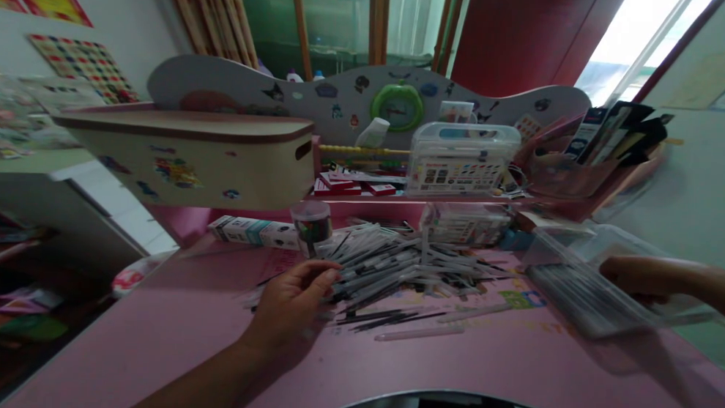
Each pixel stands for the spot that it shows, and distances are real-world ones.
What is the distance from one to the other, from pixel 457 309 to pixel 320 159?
40.8cm

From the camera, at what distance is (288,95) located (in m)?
0.403

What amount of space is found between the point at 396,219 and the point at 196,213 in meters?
0.425

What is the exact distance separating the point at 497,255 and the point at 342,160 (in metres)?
0.406

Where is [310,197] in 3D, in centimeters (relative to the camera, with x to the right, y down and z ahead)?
(-8.4, -1.4, 39.7)

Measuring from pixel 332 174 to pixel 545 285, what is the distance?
45.3 centimetres

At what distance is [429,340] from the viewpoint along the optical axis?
284 mm

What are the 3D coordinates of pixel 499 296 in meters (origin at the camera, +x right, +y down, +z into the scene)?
(0.230, 0.207, 0.349)

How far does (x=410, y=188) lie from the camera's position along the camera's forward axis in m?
0.379

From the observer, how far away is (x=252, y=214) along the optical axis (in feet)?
1.812

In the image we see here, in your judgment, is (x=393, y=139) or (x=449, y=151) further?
(x=393, y=139)

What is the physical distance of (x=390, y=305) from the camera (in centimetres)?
33.8

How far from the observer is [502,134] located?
1.073 ft

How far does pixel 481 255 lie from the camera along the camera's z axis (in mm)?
445

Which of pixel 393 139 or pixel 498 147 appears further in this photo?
pixel 393 139

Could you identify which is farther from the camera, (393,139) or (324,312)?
(393,139)

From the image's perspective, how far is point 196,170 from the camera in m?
0.290

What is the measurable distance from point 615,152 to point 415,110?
1.115 ft

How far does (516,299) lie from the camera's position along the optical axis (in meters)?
0.342

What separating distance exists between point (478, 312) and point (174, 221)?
0.561 m

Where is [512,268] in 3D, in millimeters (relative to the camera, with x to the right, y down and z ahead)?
(295, 170, 408)
